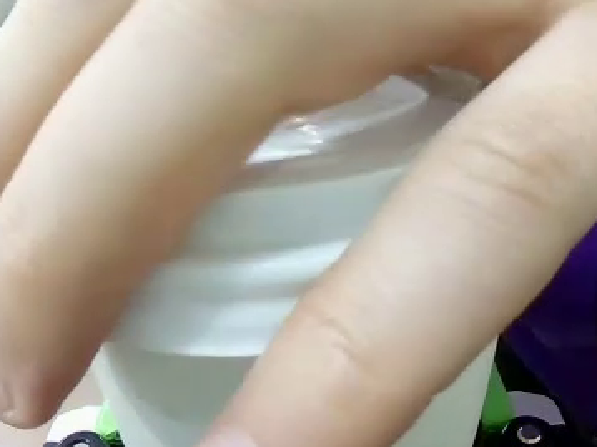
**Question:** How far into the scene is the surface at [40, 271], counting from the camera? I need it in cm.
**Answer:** Somewhere near 6.8 centimeters.

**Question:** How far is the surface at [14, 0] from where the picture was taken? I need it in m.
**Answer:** That's 5.336 meters.

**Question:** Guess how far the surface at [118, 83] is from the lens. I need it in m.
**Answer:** Its depth is about 0.066 meters.

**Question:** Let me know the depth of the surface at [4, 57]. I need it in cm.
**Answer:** 7.7 centimeters, roughly.

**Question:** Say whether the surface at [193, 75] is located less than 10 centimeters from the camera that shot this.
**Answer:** yes

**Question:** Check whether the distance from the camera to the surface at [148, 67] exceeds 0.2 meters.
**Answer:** no

